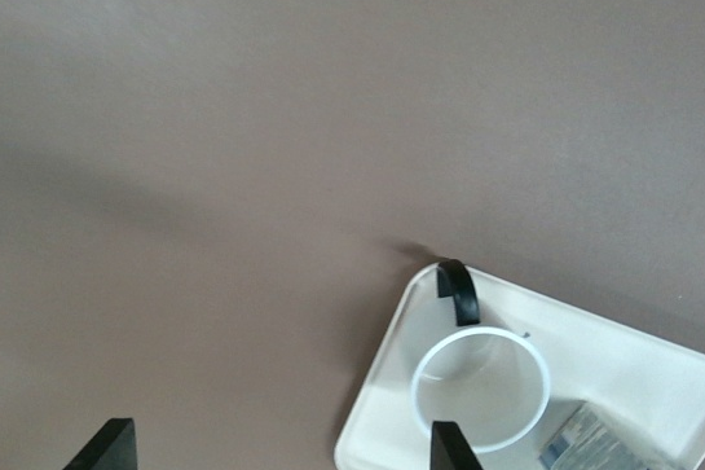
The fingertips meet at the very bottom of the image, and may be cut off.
Can you see if the black handle @ column 455, row 284 is left of the fingertips? No.
On which side, left or right, of the fingers is the cup @ column 481, row 378? Reply in plain English. Confirmed: right.
To have my jaws aim straight at the black handle @ column 455, row 284, which way in my camera view: up or down? Reply in plain English. I'd say up.
How far should the hand move laterally to line up with the tray @ column 662, row 387? Reply in plain English. About 30.7 centimeters to the right.
What is the depth gap between the gripper fingertips and the cup @ column 481, row 378, along the approach direction only? Reply in plain English. The cup @ column 481, row 378: 24.0 centimeters.
Distance of the tray @ column 662, row 387 from the lens? Reply in plain English. 42.4 centimeters from the camera.
